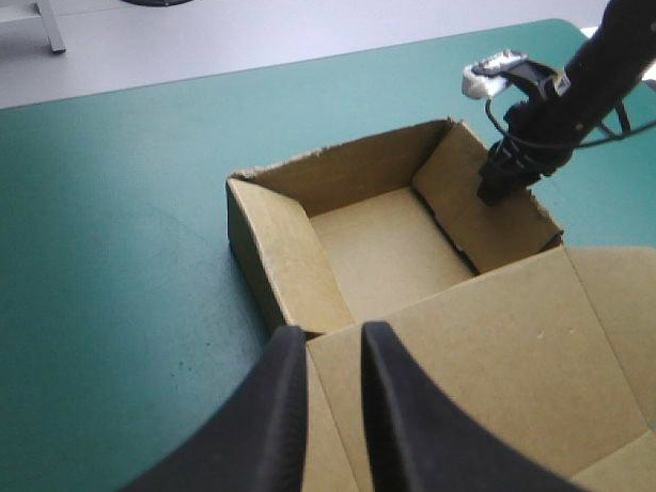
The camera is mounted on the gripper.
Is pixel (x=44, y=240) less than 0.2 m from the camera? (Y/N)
N
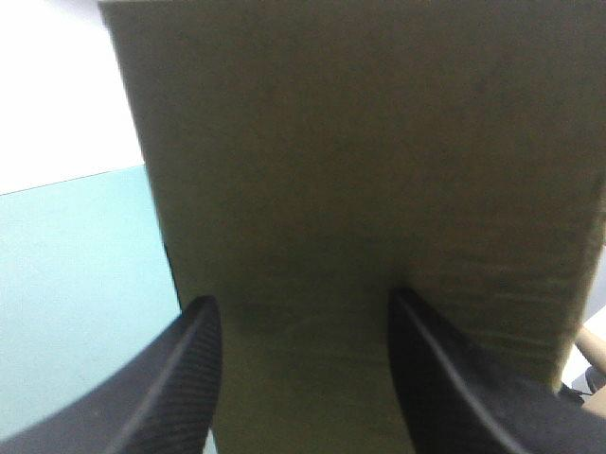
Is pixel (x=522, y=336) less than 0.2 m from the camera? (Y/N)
Y
